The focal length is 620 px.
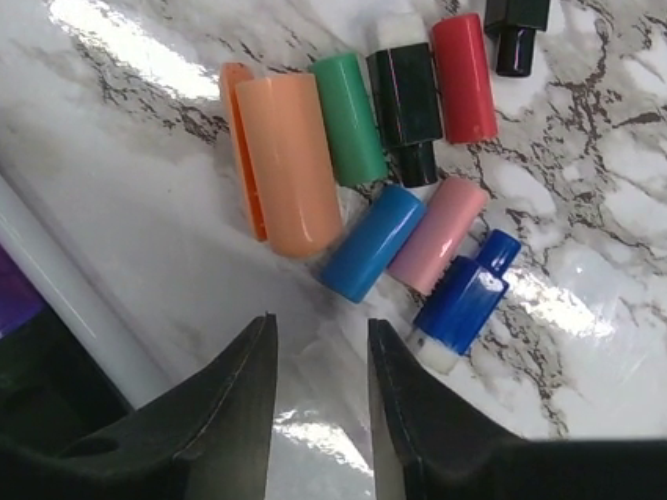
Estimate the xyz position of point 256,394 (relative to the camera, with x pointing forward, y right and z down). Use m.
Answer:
(0.113, -0.014, 0.027)

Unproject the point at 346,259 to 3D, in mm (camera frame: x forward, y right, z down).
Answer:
(153, 3, 2)

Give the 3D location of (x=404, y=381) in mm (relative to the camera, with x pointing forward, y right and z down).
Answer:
(102, 12, 22)

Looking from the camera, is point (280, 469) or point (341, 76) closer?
point (341, 76)

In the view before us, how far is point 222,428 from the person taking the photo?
0.279 feet

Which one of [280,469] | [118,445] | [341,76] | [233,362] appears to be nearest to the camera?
[118,445]

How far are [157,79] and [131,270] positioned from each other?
4.6cm

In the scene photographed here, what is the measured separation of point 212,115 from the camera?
14.8 centimetres

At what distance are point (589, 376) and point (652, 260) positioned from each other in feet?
0.128

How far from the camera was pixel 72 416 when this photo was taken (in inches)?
5.41

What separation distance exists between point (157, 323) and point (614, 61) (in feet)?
0.459

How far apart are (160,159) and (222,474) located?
8.6cm

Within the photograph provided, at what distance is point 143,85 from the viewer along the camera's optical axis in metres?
0.143

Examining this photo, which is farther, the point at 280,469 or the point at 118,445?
the point at 280,469

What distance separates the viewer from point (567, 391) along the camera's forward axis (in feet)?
0.591

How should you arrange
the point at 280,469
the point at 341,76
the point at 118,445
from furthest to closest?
the point at 280,469 → the point at 341,76 → the point at 118,445

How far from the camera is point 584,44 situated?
0.537 feet

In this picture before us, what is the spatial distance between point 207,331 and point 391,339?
0.052 metres

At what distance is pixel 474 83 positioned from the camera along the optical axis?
0.147m

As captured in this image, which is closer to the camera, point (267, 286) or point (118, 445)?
point (118, 445)

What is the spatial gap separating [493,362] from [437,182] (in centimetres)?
5.5

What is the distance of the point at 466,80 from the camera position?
148 millimetres

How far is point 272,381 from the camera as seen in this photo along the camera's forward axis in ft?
0.435
